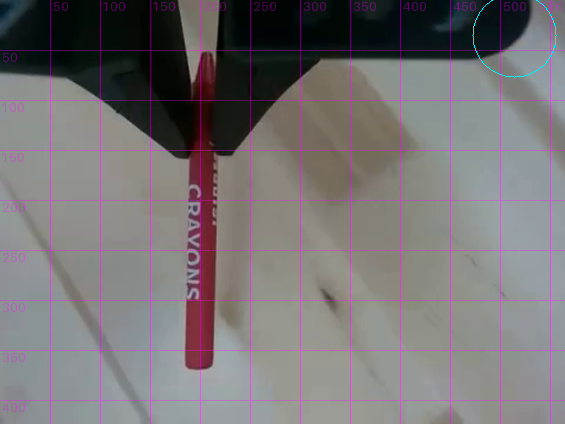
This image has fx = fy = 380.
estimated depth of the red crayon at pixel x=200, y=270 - 0.094m
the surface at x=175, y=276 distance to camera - 0.131m
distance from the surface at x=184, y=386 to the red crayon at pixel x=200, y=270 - 0.055m
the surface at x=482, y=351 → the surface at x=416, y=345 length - 0.020m
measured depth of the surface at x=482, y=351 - 0.126m
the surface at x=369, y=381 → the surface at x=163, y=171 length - 0.100m
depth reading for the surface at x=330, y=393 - 0.125m
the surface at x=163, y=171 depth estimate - 0.137m
